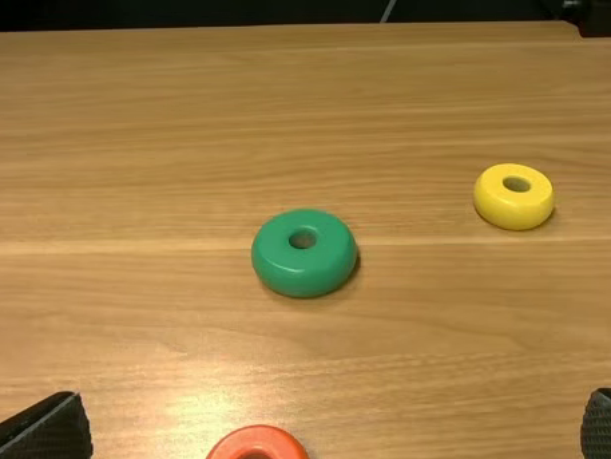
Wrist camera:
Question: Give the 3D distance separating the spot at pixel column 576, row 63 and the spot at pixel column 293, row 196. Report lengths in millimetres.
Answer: It's about 324 mm.

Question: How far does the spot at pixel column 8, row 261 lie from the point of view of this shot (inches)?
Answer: Roughly 12.4 in from the viewpoint.

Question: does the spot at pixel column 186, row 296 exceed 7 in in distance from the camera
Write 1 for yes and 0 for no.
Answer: 1

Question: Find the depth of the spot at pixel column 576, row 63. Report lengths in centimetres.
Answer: Looks like 48.2 cm.

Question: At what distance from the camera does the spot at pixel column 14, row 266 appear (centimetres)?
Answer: The camera is 31.0 cm from the spot at pixel column 14, row 266.

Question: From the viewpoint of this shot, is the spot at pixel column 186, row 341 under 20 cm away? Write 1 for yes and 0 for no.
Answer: 0

